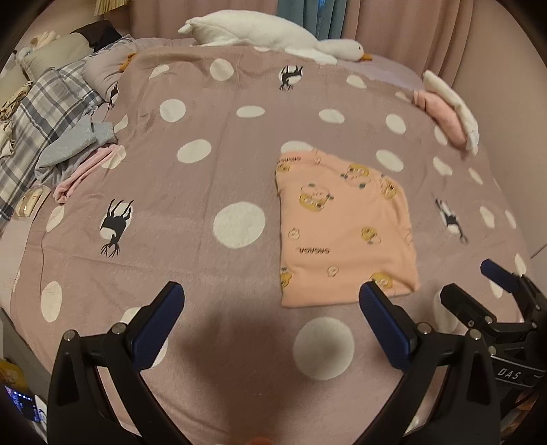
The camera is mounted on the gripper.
Tell me how far into the scene the folded peach garment seen at <345, 225> sits, measured from the camera. Roughly is fine.
=> The camera is separated from the folded peach garment seen at <345, 225> by 25 centimeters.
Estimate the true distance between the polka-dot bedspread seen at <191, 191> and the spot at pixel <422, 113>. Roughly is fine.
=> The segment joining the polka-dot bedspread seen at <191, 191> and the spot at pixel <422, 113> has a length of 68 centimeters.
What's the camera's distance to the spot at pixel <204, 167>? Roughly is fine.
=> The z-distance from the camera to the spot at pixel <204, 167> is 33 centimeters.
how far away is the polka-dot bedspread seen at <191, 191> from the camera in this shot
Roughly is fine.
=> The range from the camera to the polka-dot bedspread seen at <191, 191> is 29 centimeters.
is the spot at pixel <417, 196> nearer to camera compared to the spot at pixel <202, 289>
Yes or no?
=> No.
